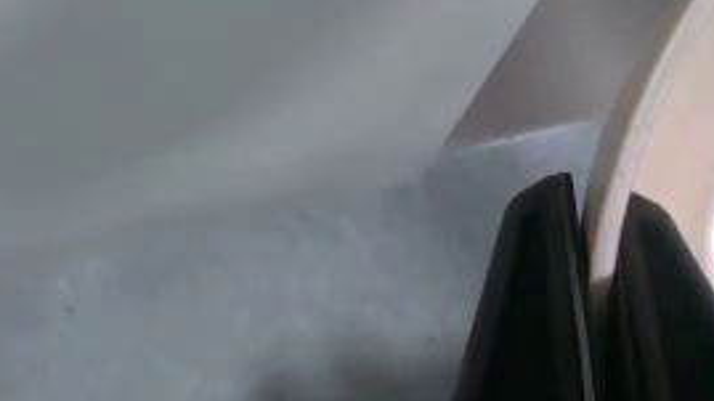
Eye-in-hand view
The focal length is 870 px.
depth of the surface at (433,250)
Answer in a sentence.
The range from the camera to the surface at (433,250) is 79.0cm.
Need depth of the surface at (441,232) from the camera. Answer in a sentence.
The image puts the surface at (441,232) at a depth of 79.4cm.
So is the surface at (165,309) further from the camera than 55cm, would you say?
Yes
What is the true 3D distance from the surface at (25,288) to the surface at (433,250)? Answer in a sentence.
From the surface at (25,288) to the surface at (433,250) it is 33.1cm.
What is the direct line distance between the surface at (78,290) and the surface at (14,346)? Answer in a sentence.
The Euclidean distance from the surface at (78,290) to the surface at (14,346) measures 6.2cm.
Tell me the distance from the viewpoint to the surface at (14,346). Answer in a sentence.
From the viewpoint of this photo, the surface at (14,346) is 72.6cm away.
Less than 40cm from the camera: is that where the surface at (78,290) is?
No
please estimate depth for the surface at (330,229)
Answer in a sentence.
From the viewpoint of this photo, the surface at (330,229) is 77.9cm away.
